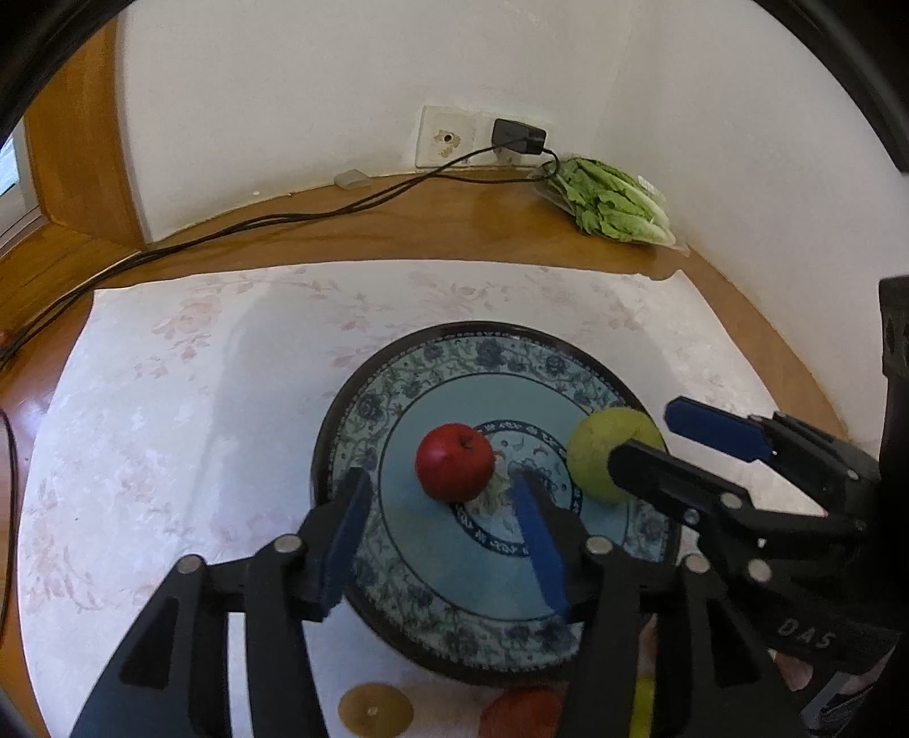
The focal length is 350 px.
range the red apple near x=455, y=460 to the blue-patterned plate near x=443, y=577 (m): 0.048
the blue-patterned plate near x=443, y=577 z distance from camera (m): 0.122
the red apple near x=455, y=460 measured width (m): 0.030
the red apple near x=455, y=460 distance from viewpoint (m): 0.126
